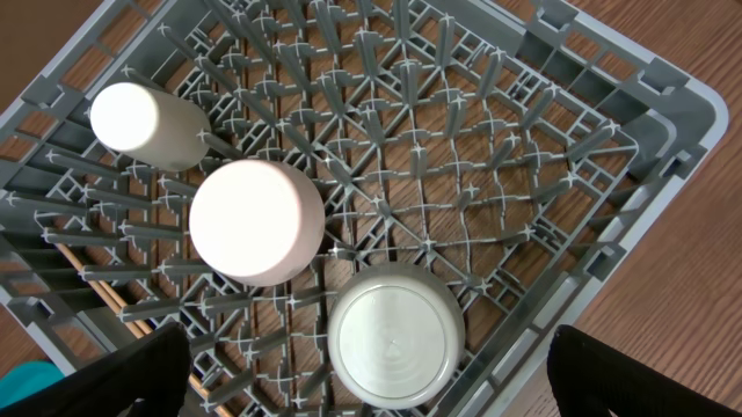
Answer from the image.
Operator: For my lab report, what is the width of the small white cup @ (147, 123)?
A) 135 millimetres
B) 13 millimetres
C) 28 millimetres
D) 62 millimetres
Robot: D)
